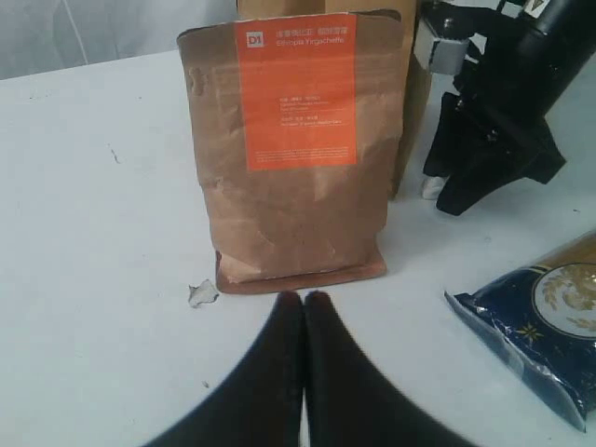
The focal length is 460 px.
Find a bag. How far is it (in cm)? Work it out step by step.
Location: (296, 97)
Endpoints: (197, 163), (398, 140)
Span in the image = sqrt((398 - 197)^2 + (163 - 140)^2) = 202 px
Real span: about 11.5 cm
Depth = focal length * real span / span in the image = 460 * 11.5 / 202 = 26.2 cm
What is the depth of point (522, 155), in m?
0.297
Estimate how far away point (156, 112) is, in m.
0.511
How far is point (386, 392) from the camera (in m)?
0.073
